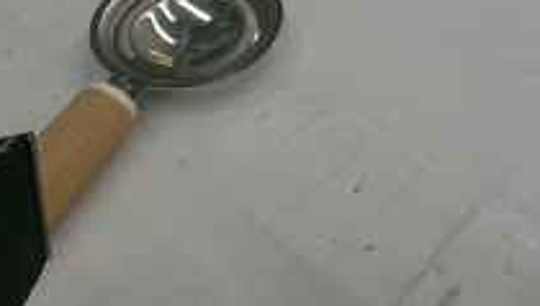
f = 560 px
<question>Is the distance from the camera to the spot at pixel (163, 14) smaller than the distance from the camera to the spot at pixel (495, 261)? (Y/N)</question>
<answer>N</answer>
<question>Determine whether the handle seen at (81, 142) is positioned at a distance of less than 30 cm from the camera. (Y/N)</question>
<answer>Y</answer>
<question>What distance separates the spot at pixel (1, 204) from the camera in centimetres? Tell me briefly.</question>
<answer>That's 7.5 cm.</answer>
